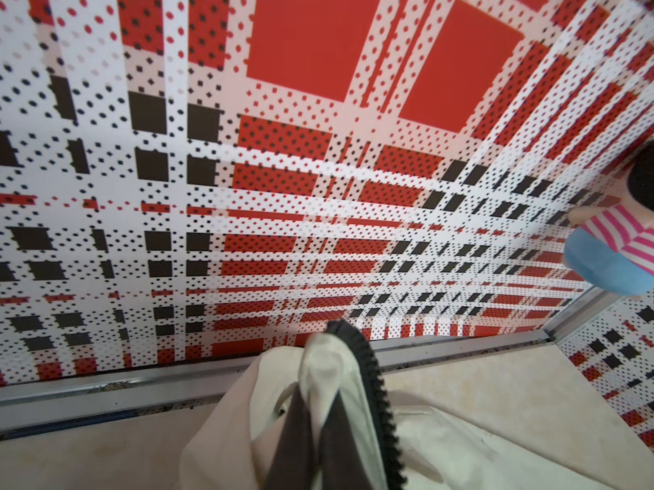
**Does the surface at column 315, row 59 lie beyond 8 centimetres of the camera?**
Yes.

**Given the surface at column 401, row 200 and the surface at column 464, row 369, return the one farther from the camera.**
Probably the surface at column 464, row 369.

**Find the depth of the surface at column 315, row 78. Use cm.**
Close to 17.4 centimetres.

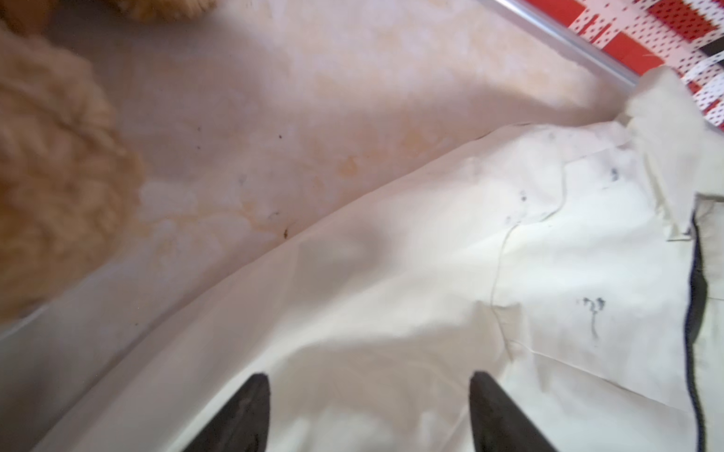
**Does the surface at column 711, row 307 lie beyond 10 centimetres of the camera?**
Yes.

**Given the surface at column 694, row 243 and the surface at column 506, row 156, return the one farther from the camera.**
Probably the surface at column 694, row 243.

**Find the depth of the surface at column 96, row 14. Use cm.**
Close to 15.5 centimetres.

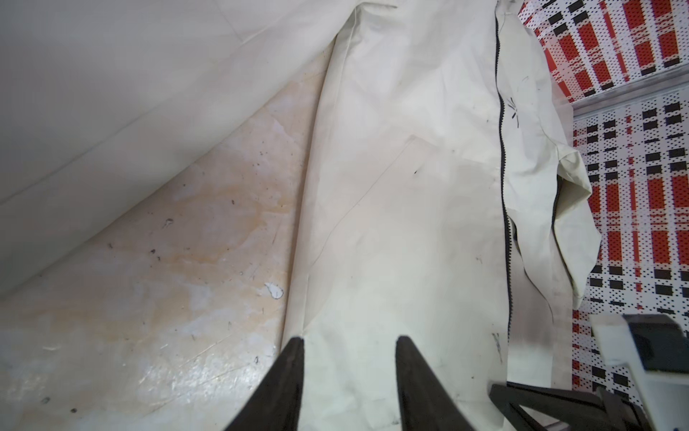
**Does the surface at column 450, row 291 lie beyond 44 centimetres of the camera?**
No.

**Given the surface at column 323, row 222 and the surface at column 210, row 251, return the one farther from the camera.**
Probably the surface at column 323, row 222.

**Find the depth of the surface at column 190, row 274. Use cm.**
Close to 15.4 centimetres.

